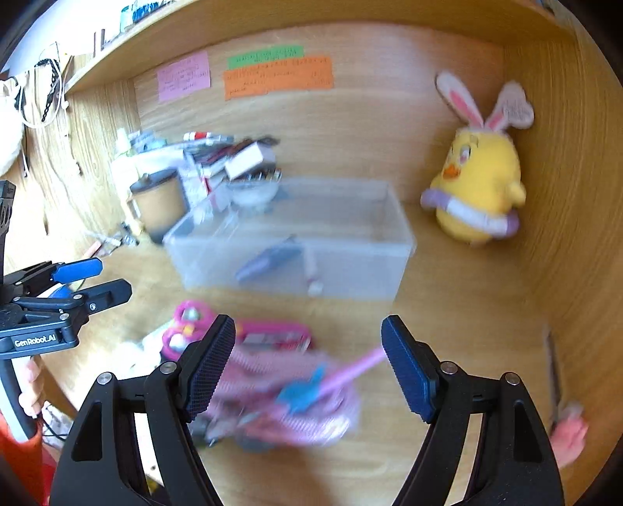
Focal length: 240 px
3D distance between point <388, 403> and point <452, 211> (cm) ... 24
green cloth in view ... no
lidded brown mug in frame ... yes
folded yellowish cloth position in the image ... no folded yellowish cloth in view
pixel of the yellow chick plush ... <479, 187>
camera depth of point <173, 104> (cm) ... 39
